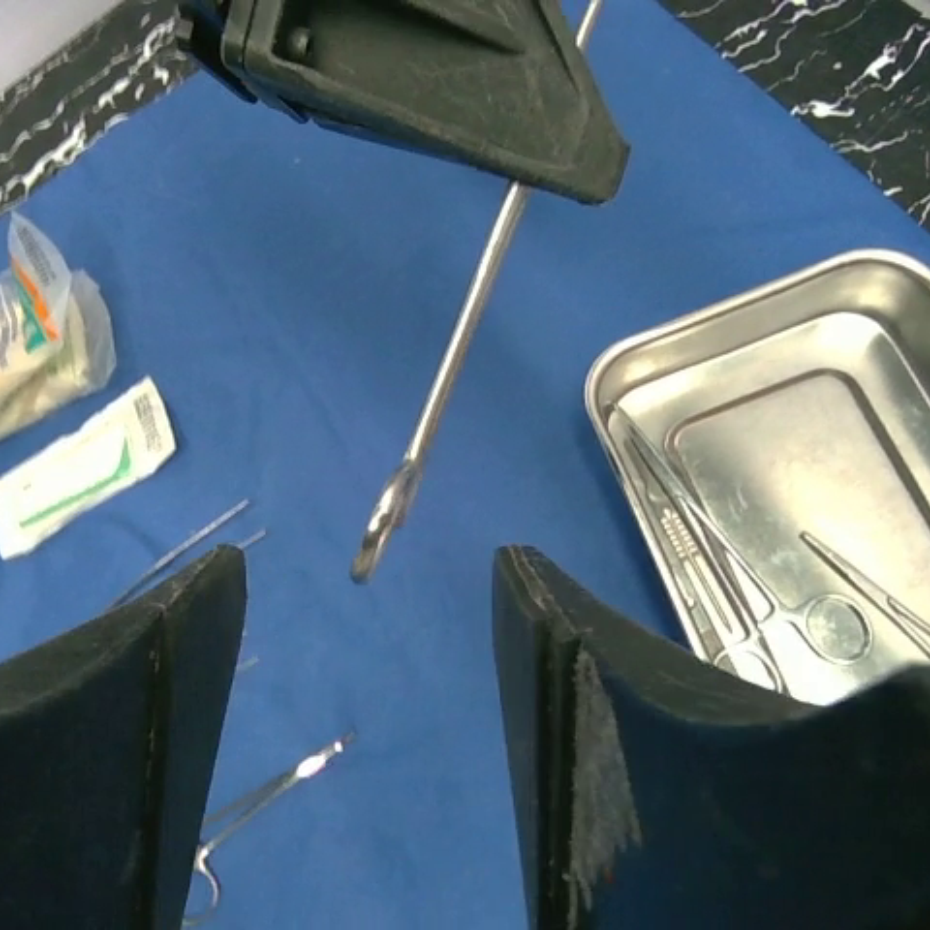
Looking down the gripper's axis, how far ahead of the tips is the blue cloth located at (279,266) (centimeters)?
Approximately 31.5 centimeters.
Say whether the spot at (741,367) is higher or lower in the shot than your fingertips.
Higher.
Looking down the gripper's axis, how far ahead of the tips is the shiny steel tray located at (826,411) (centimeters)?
Approximately 16.9 centimeters.
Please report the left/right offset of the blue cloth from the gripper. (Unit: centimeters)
Left 6.5 centimeters.
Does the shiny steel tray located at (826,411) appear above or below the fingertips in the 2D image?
Above.
